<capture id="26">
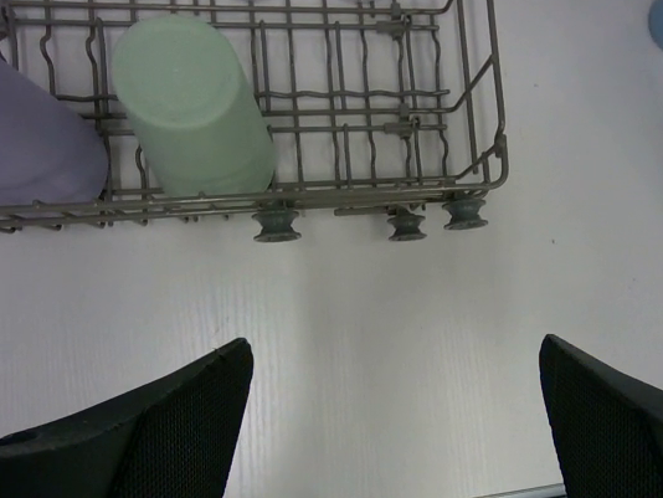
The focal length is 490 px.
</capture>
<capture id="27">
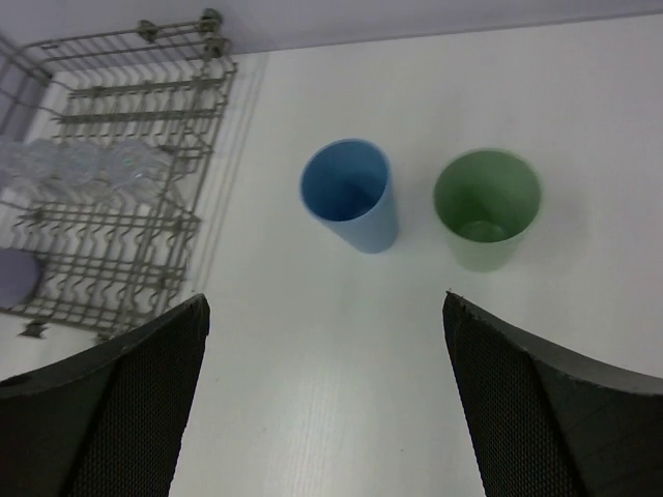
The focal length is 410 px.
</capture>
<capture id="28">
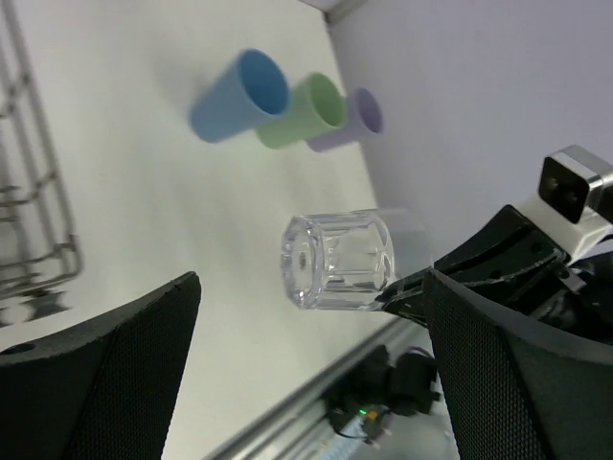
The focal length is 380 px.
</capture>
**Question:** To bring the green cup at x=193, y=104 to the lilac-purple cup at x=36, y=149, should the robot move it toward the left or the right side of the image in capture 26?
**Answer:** left

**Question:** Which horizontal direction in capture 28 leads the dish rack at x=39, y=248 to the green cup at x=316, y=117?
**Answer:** right

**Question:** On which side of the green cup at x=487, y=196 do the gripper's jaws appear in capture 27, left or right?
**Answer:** left

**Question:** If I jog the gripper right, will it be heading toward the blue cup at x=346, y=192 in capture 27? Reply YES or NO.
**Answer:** YES

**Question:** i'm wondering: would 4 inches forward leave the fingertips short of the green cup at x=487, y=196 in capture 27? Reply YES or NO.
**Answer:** YES

